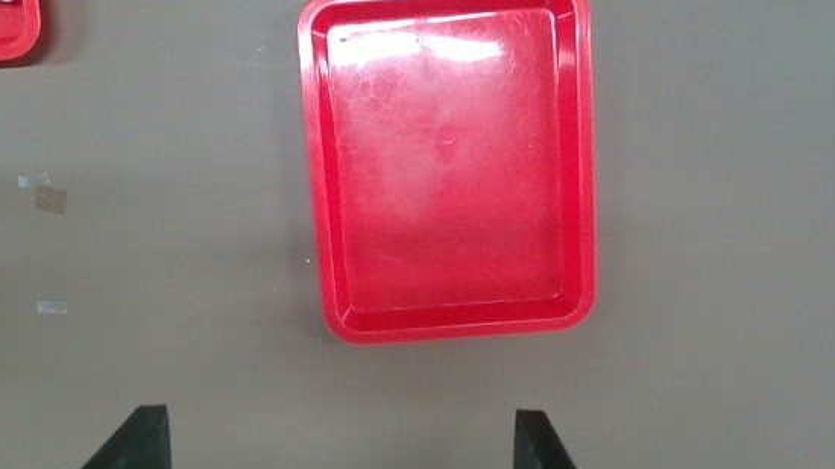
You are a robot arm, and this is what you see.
Calculate the end-effector-frame translation, excluding approach, that aligns the gripper with the tray at x=448, y=88.
A: left 7.4 cm; down 12.7 cm B: left 7.4 cm; up 12.7 cm C: right 7.4 cm; down 12.7 cm D: right 7.4 cm; up 12.7 cm
Answer: D: right 7.4 cm; up 12.7 cm
how far ahead of the gripper tips is the tray at x=448, y=88 along its axis
A: 41.6 cm B: 20.4 cm C: 29.1 cm
Answer: A: 41.6 cm
